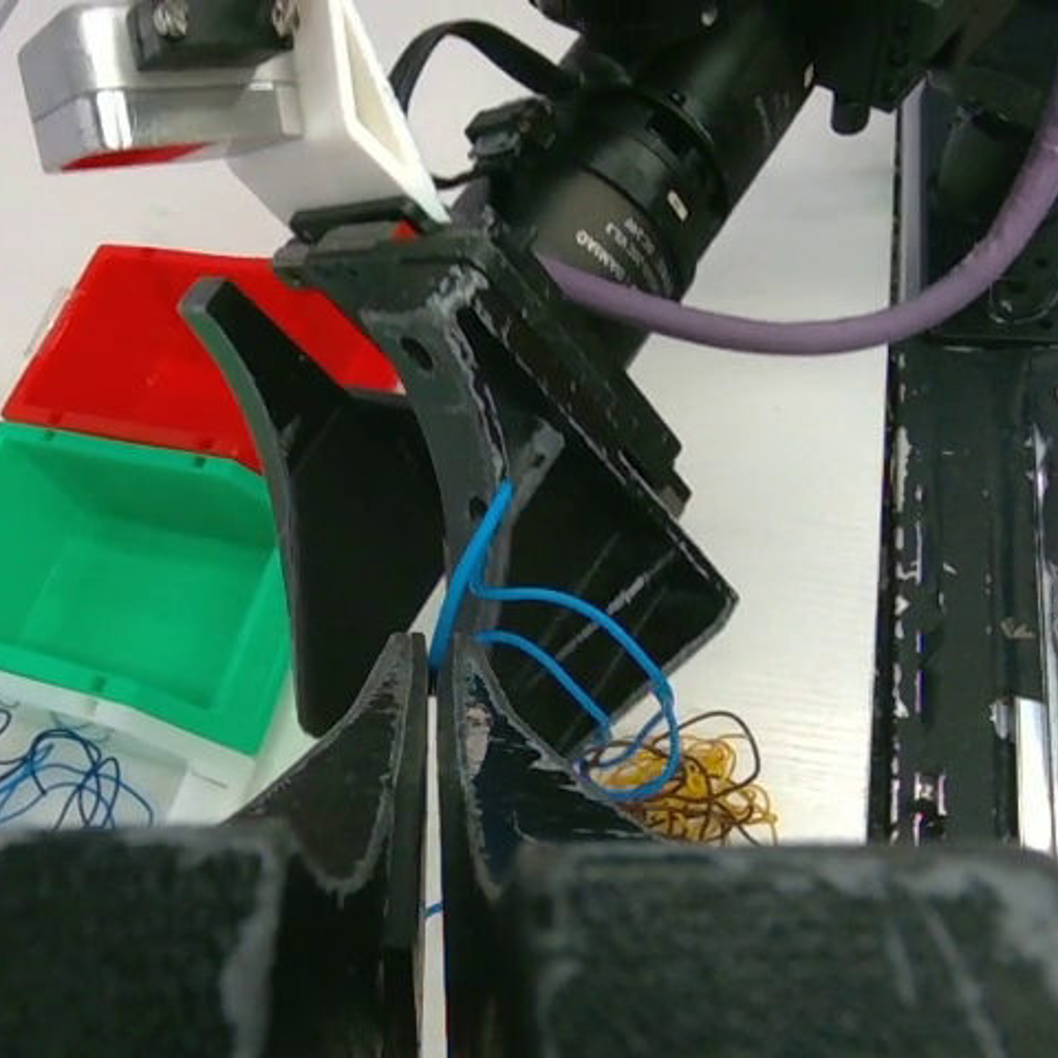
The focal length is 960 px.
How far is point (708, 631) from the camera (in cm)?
20.4
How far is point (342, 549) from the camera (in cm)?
24.8
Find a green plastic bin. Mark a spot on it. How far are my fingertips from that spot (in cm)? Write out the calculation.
Where the fingertips would meet: pixel (434, 651), depth ≈ 14.9 cm
Green plastic bin: pixel (98, 574), depth ≈ 52.2 cm
Ahead = object depth - fingertip depth = 52.2 - 14.9 = 37.3 cm
Right of the fingertips ≈ -19.0 cm
Down from the fingertips ≈ 0.4 cm
Distance = √(ahead² + right² + down²) = √(37.3² + (-19.0)² + 0.4²) = 41.9 cm
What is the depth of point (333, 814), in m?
0.08
